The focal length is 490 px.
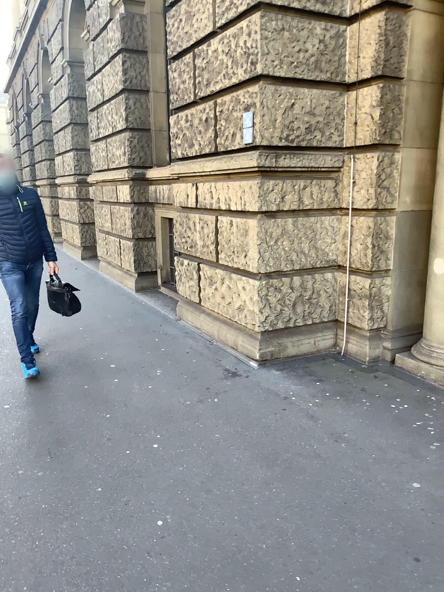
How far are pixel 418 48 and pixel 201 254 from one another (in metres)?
2.59

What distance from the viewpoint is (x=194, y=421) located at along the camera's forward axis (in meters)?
3.23

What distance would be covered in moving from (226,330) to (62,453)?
226 cm

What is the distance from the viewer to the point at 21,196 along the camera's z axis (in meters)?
4.11

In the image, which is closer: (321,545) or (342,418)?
(321,545)

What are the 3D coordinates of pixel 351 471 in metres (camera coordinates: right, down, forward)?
(0.70, 0.98, 2.63)

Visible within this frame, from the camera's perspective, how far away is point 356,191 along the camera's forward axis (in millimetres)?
4121

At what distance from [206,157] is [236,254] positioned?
3.25 feet

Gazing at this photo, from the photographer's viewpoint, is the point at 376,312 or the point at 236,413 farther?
the point at 376,312

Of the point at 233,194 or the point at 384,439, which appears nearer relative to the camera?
the point at 384,439

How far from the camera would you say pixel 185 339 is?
4867 millimetres

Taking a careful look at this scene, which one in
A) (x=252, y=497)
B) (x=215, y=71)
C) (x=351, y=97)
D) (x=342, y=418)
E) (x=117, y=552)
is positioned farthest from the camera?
(x=215, y=71)

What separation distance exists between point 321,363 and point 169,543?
2.42 metres

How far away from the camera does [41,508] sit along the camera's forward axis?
234cm

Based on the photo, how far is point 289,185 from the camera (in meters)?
4.10

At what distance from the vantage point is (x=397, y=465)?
2.69 meters

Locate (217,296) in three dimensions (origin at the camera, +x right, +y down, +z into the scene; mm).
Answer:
(-35, 63, 4727)

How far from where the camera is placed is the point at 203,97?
4.55 meters

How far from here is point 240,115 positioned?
4.09 metres

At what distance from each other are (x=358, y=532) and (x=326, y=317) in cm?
251

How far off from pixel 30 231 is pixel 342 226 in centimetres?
269

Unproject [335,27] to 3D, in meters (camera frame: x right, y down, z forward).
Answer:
(0.92, -2.11, 3.96)

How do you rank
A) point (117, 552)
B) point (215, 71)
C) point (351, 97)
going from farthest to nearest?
1. point (215, 71)
2. point (351, 97)
3. point (117, 552)
